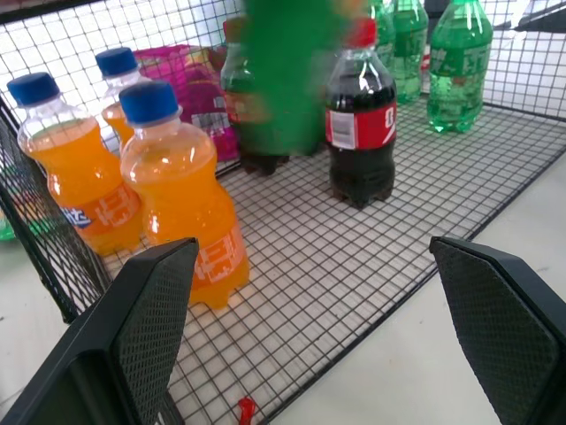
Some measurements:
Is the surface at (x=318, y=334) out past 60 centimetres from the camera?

No.

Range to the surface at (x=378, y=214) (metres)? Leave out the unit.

0.317

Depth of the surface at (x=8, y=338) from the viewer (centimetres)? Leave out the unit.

26.9

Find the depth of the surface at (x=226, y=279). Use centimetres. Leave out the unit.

24.4

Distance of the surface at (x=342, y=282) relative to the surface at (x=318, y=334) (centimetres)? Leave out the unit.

4.7

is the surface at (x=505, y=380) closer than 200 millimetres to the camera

Yes.

